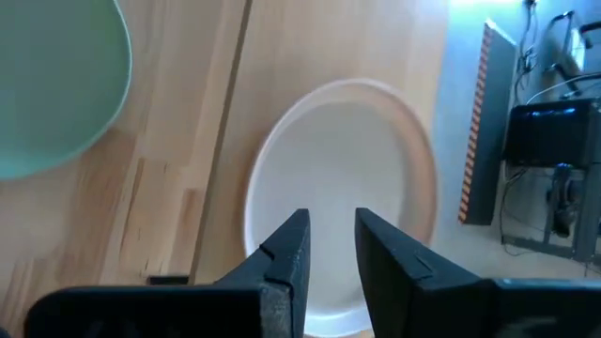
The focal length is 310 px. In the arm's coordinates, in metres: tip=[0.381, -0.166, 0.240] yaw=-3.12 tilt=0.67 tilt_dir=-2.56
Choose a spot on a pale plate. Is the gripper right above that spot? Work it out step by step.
Pale plate: at (66, 50)
Where the gripper would land: (234, 195)
Gap right in the picture ≈ -0.094 m
Gap up in the picture ≈ 0.113 m
Picture right, in the arm's axes = (cos(yaw), sin(yaw)) = (cos(-3.12), sin(-3.12)) = (-1.000, -0.022)
Picture up, in the arm's axes = (-sin(yaw), cos(yaw)) = (0.022, -1.000)
Move = gap right × picture right + gap up × picture up = -0.094 × (-1.000, -0.022) + 0.113 × (0.022, -1.000) = (0.096, -0.111) m
Goal = tip + move = (0.381, -0.166) + (0.096, -0.111) = (0.477, -0.277) m
Length of the move = √(0.096² + (-0.111)²) = 0.147 m
Lined up (within 0.02 m)? 0.147 ≥ 0.02, so no
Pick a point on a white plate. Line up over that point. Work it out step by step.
White plate: at (345, 159)
Where the gripper would land: (234, 195)
Gap right in the picture ≈ 0.091 m
Gap up in the picture ≈ 0.024 m
Picture right, in the arm's axes = (cos(yaw), sin(yaw)) = (cos(-3.12), sin(-3.12)) = (-1.000, -0.022)
Picture up, in the arm's axes = (-sin(yaw), cos(yaw)) = (0.022, -1.000)
Move = gap right × picture right + gap up × picture up = 0.091 × (-1.000, -0.022) + 0.024 × (0.022, -1.000) = (-0.090, -0.026) m
Goal = tip + move = (0.381, -0.166) + (-0.090, -0.026) = (0.291, -0.192) m
Length of the move = √((-0.090)² + (-0.026)²) = 0.094 m
Already lined up (within 0.02 m)? 0.094 ≥ 0.02, so no
